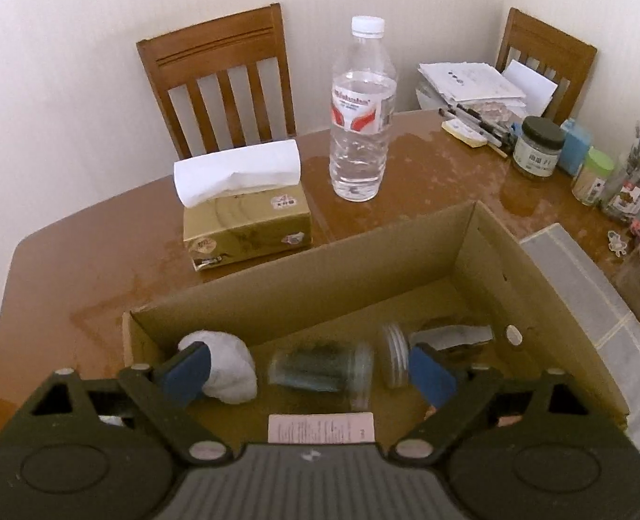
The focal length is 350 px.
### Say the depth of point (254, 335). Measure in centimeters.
About 28.6 centimeters.

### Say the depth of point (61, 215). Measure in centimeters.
About 93.9 centimeters.

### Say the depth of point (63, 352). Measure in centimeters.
About 31.0 centimeters.

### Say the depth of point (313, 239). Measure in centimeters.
About 39.6 centimeters.

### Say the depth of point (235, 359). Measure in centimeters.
About 23.7 centimeters.

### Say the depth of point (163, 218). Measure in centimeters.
About 43.2 centimeters.

